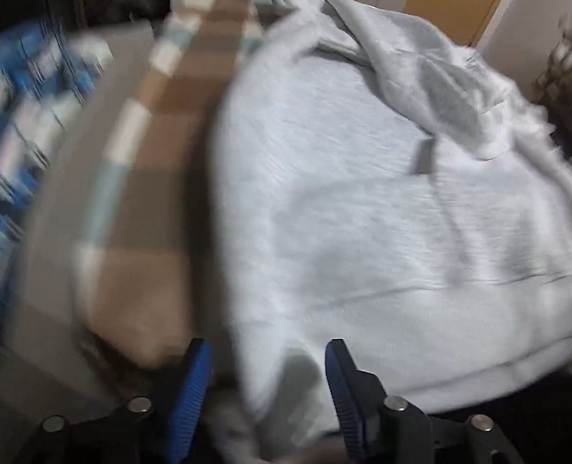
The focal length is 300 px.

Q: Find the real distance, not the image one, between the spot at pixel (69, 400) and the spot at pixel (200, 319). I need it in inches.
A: 3.6
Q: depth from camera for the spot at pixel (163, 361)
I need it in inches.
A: 4.7
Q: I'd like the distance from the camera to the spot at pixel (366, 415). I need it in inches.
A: 2.7
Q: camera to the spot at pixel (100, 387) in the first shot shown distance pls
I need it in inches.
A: 4.8
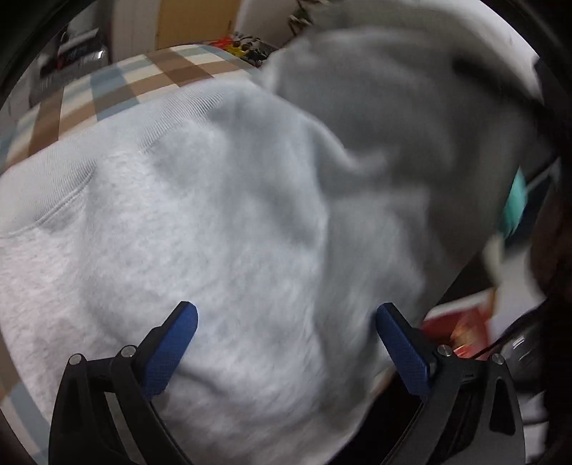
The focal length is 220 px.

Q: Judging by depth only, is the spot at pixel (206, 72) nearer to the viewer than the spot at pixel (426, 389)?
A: No.
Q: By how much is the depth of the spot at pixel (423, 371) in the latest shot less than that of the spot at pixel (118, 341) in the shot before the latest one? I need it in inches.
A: 2.3
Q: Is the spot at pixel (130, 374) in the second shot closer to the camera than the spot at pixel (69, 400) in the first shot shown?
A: Yes.
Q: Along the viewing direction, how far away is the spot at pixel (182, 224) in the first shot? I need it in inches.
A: 6.0
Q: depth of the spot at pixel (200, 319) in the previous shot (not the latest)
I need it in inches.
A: 5.1
